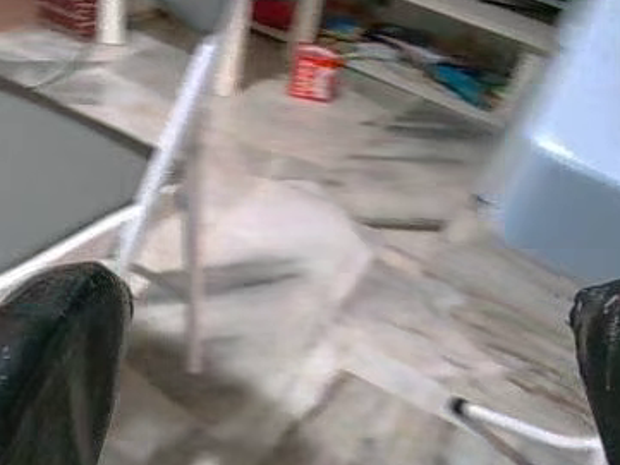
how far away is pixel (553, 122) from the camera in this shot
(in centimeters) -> 27.1 cm
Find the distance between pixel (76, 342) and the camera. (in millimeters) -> 77 mm
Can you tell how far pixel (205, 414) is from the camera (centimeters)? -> 102.9 cm
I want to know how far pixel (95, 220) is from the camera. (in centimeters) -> 69.0 cm
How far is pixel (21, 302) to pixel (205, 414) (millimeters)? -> 993 mm
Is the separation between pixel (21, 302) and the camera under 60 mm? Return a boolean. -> false
